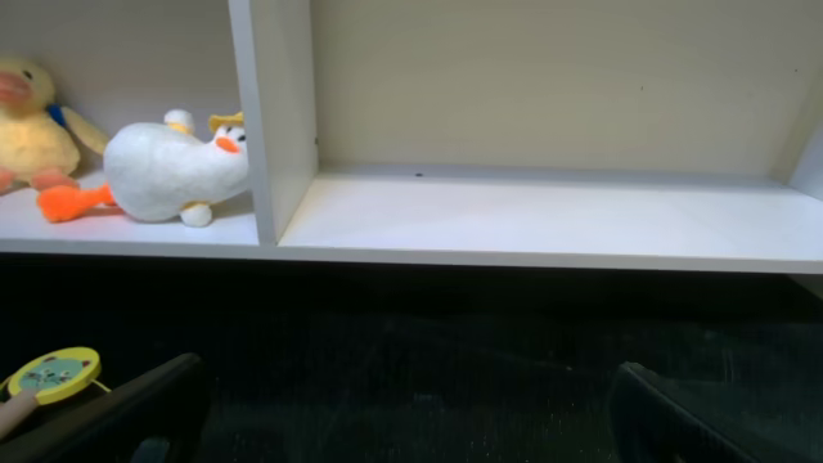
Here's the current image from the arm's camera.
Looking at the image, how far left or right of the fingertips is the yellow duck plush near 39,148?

34.1 centimetres to the left.

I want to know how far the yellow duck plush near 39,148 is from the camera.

37.8 centimetres.

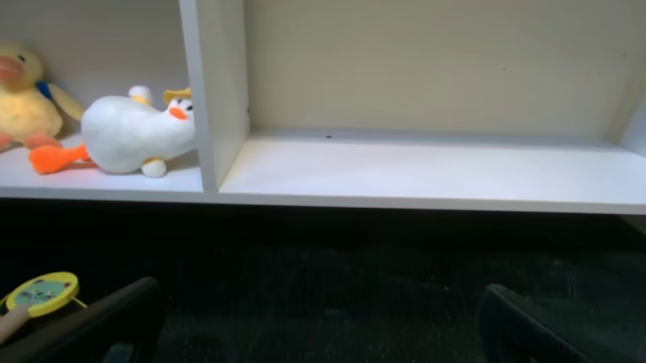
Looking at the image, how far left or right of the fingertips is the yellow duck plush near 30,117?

34.1 centimetres to the left.

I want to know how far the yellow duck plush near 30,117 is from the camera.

37.8 centimetres.

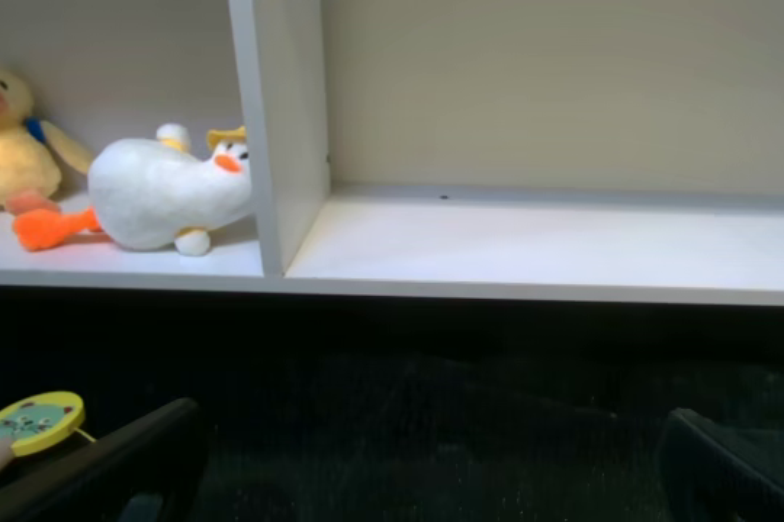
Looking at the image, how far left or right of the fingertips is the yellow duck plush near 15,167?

34.1 centimetres to the left.

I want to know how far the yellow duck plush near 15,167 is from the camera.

37.8 centimetres.

